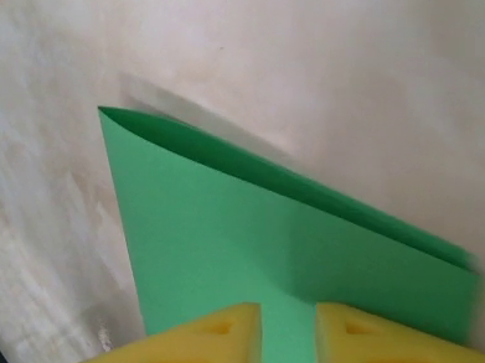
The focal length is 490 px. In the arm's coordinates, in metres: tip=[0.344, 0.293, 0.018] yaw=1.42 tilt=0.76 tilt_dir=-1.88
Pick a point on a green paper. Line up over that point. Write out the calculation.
Green paper: at (227, 228)
Where the gripper would land: (315, 307)
Offset right in the picture ≈ -0.026 m
Offset up in the picture ≈ 0.008 m
Picture right, in the arm's axes = (cos(yaw), sin(yaw)) = (cos(1.42), sin(1.42)) = (0.150, 0.989)
Picture up, in the arm's axes = (-sin(yaw), cos(yaw)) = (-0.989, 0.150)
Move = offset right × picture right + offset up × picture up = -0.026 × (0.150, 0.989) + 0.008 × (-0.989, 0.150) = (-0.012, -0.025) m
Goal = tip + move = (0.344, 0.293) + (-0.012, -0.025) = (0.332, 0.268) m
Length of the move = √((-0.012)² + (-0.025)²) = 0.028 m
Lined up to begin with (within 0.02 m)? 0.028 ≥ 0.02, so no
